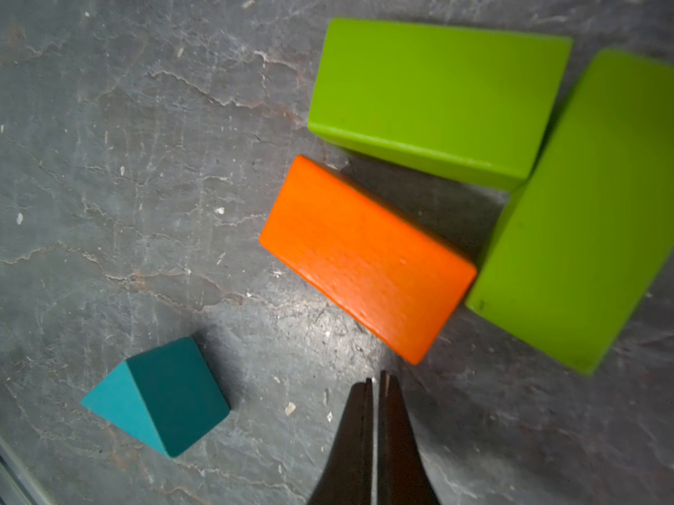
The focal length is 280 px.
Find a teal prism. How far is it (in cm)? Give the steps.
Pixel: (158, 397)
Opposite edges: (127, 359), (194, 442)
Apparent size = sqrt((194 - 127)^2 + (442 - 359)^2) = 107 px
True size ≈ 4.2 cm
Depth = focal length * true size / apparent size = 280 * 4.2 / 107 = 11.0 cm
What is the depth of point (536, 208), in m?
0.067
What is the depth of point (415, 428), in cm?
10.8
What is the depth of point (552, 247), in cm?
6.7
